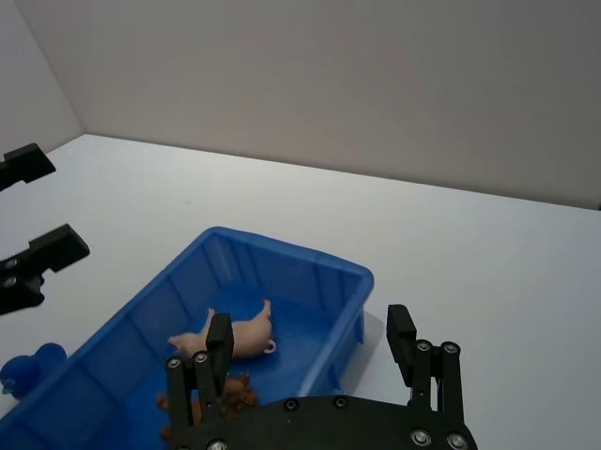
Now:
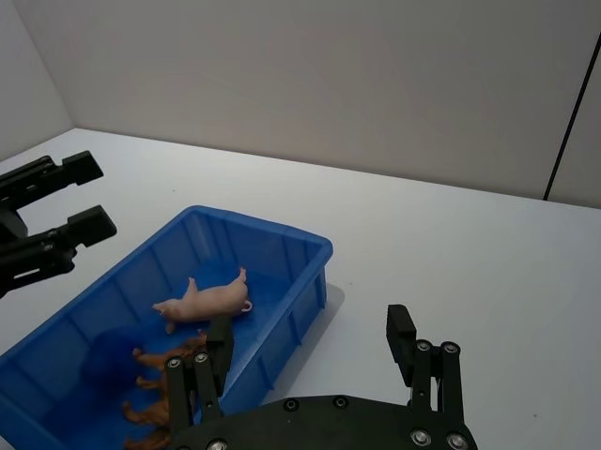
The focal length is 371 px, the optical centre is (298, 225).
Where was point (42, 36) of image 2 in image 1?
[48, 39]
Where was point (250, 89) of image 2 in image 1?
[268, 91]
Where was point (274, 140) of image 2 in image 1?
[294, 145]
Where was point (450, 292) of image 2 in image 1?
[505, 324]
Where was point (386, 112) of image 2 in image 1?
[420, 115]
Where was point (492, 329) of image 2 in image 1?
[561, 371]
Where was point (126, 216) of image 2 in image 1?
[139, 231]
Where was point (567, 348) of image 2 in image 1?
out of view
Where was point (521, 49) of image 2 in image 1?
[586, 41]
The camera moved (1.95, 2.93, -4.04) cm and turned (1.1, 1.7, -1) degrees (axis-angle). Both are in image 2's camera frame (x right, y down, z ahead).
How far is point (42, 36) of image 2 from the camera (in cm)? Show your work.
In image 1: (48, 39)
Lens distortion: small
With the camera's turn undone = (48, 39) rotated by (-1.1, -1.7, 1) degrees = (37, 40)
Shift in x = 37 - 42 = -5 px, too small to triangulate
Depth by eye ~ 75.7 cm
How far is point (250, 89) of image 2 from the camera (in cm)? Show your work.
In image 1: (268, 91)
Lens distortion: small
With the camera's turn undone = (268, 91) rotated by (-1.1, -1.7, 1) degrees = (259, 98)
Shift in x = 259 - 250 = 9 px, too small to triangulate
Depth by eye ~ 58.4 cm
